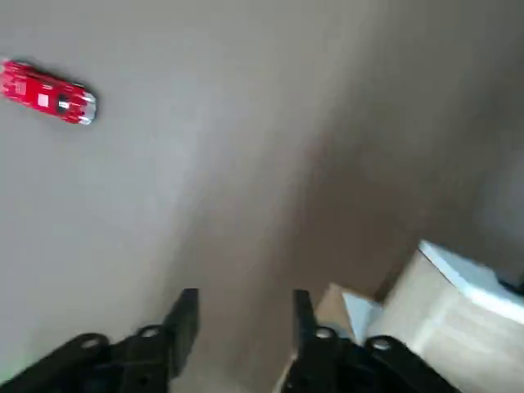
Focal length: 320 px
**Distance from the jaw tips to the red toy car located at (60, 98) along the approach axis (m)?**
0.22 meters

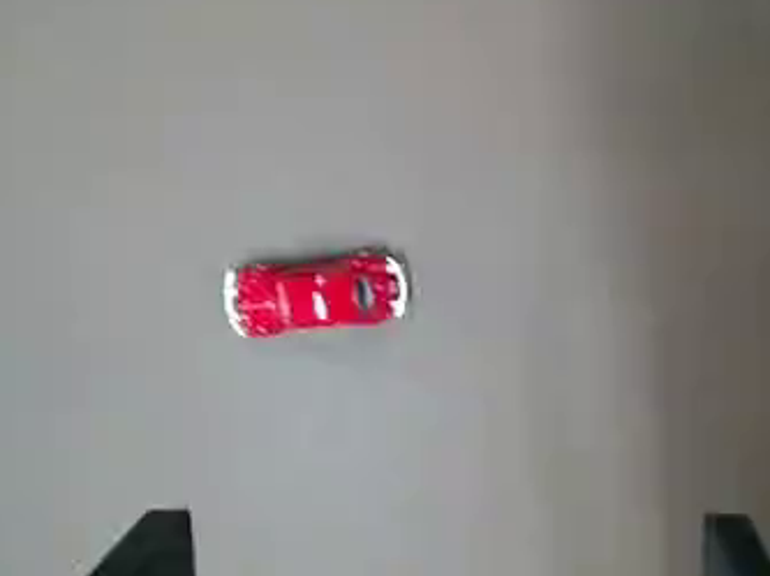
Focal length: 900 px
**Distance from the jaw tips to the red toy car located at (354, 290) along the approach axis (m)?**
0.42 meters

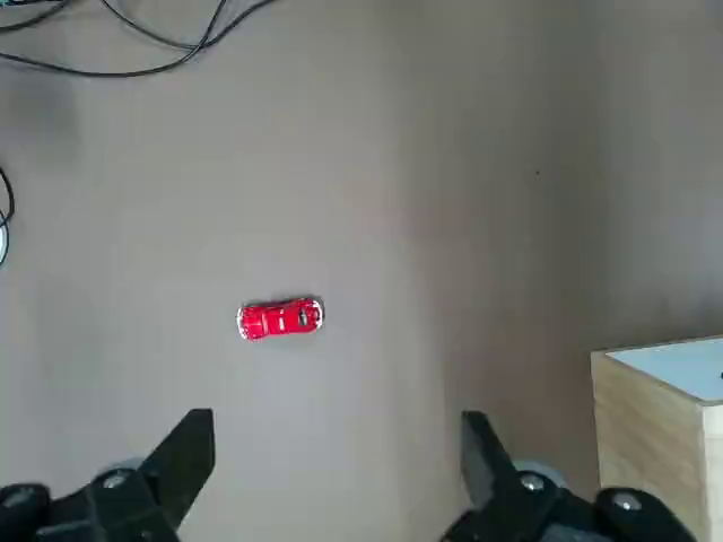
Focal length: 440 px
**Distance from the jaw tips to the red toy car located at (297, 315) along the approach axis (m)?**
0.43 meters

